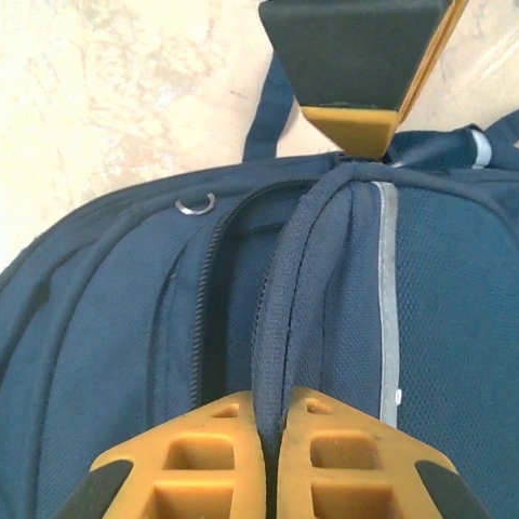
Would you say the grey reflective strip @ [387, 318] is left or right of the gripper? right
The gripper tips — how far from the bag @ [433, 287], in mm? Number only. 75
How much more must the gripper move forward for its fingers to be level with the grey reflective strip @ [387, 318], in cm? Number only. 4.0
